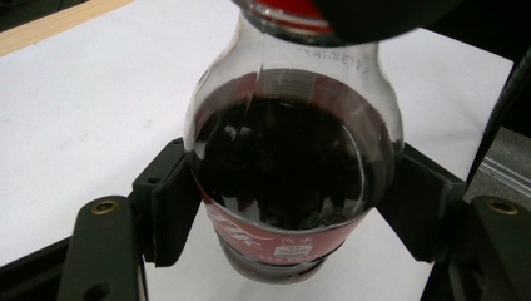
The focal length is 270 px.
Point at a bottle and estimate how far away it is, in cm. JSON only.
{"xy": [293, 144], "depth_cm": 6.6}
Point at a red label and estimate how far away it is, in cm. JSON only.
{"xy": [281, 248], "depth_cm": 8.0}
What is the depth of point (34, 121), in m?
0.268
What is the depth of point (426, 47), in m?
0.364
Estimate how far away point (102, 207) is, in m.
0.070
